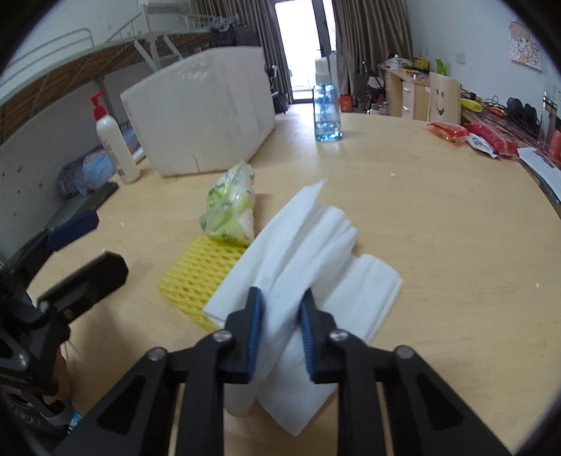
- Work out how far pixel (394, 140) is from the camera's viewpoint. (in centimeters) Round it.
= 29
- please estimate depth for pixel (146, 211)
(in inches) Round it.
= 10
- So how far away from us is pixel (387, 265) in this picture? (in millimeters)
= 139
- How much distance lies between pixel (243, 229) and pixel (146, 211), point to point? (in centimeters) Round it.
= 18
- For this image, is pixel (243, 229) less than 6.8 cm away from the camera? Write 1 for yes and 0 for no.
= 0
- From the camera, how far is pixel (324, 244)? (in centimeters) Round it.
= 14
